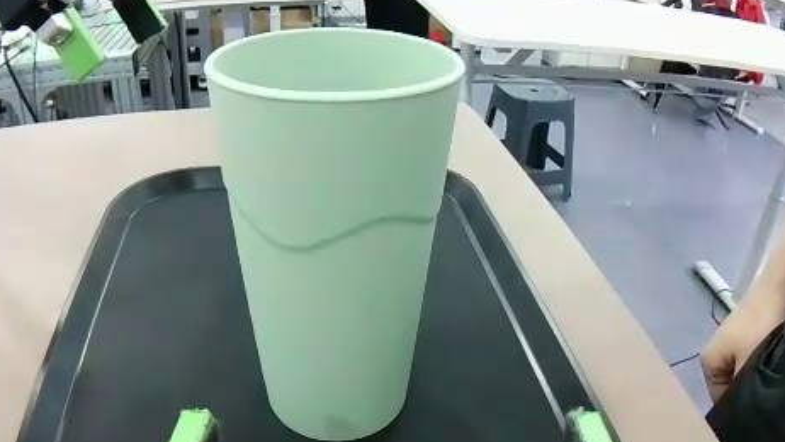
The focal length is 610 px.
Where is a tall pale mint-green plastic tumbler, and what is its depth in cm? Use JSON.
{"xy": [333, 118], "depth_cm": 16.7}
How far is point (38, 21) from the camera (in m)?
0.267
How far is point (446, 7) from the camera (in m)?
1.144
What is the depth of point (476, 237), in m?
0.408
